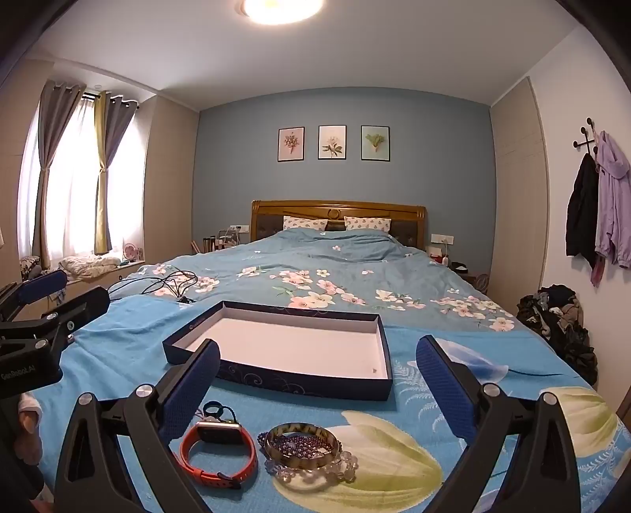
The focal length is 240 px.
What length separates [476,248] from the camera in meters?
2.169

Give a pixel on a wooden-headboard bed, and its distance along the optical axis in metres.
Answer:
(338, 215), 2.318 metres

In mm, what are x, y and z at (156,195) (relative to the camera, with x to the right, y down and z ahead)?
(-1765, -853, 2149)

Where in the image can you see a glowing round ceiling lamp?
[282,10]

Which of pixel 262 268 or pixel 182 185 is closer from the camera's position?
pixel 262 268

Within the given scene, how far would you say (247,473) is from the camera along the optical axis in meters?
0.135

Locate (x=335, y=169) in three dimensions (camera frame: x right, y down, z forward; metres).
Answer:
(0.190, -1.062, 2.320)

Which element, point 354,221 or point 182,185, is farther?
point 182,185

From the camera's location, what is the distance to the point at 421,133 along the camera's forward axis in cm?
203.7

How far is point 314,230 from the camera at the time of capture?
222.0 cm

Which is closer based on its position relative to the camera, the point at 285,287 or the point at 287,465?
the point at 287,465

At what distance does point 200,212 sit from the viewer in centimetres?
276.0

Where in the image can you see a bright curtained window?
(75, 177)

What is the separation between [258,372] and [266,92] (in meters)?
3.010

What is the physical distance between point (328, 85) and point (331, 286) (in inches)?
94.62

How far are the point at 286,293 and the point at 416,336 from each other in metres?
0.431

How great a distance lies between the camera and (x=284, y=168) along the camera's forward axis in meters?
2.428

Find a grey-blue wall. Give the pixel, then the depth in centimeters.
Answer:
[343,106], 213.9 centimeters

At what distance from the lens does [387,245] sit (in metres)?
1.894

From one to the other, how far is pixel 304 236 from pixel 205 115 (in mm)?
2266

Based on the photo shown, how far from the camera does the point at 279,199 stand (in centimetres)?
250.9
